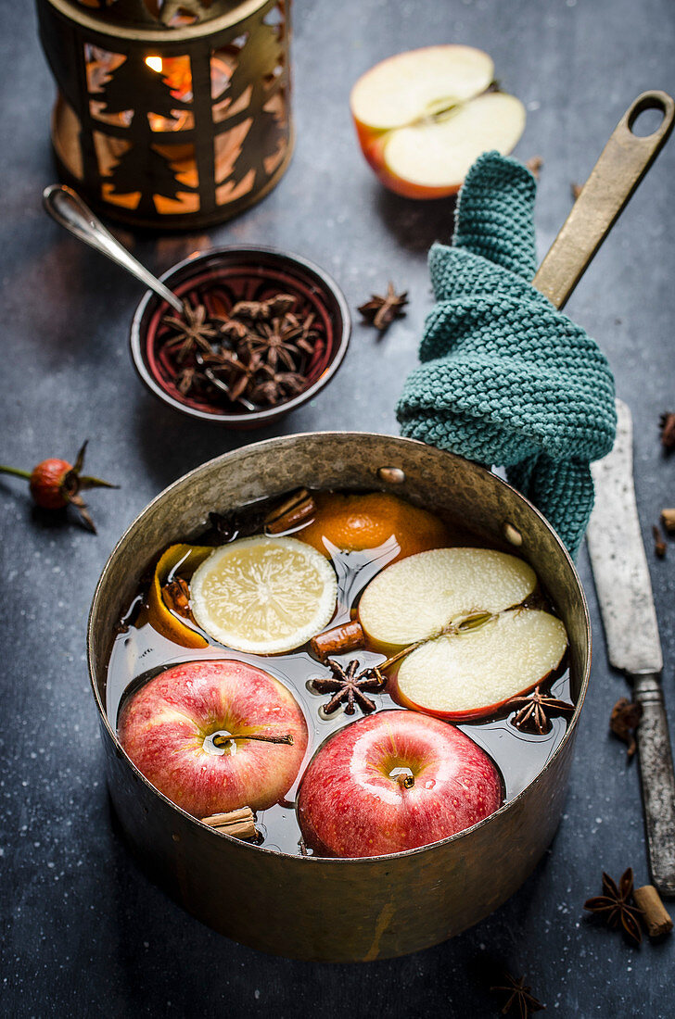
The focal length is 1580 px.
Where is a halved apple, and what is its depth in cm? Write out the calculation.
Position in the image: (461, 630)
Edges: (361, 601), (561, 660)
Size in the image = sqrt((561 - 361)^2 + (660 - 601)^2) = 209 px
Actual size: about 7.4 cm
Depth = focal length * actual size / size in the image = 1580 * 7.4 / 209 = 55.9 cm
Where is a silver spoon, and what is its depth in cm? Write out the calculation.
Position in the image: (115, 252)
Edges: (50, 184), (258, 408)
Size in the image = sqrt((258 - 50)^2 + (408 - 184)^2) = 306 px
Actual size: about 12.7 cm
Depth = focal length * actual size / size in the image = 1580 * 12.7 / 306 = 65.6 cm
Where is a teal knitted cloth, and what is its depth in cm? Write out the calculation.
Position in the image: (510, 357)
Edges: (470, 170), (571, 552)
Size in the image = sqrt((571 - 470)^2 + (552 - 170)^2) = 395 px
Actual size: about 14.4 cm
Depth = focal length * actual size / size in the image = 1580 * 14.4 / 395 = 57.6 cm
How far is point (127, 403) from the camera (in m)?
0.668
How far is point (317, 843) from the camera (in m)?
0.520
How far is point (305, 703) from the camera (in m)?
0.553
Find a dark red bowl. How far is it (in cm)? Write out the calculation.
Position in the image: (218, 298)
Edges: (133, 347), (343, 296)
Size in the image = sqrt((343 - 133)^2 + (347 - 296)^2) = 216 px
Actual size: about 9.1 cm
Depth = focal length * actual size / size in the image = 1580 * 9.1 / 216 = 66.6 cm
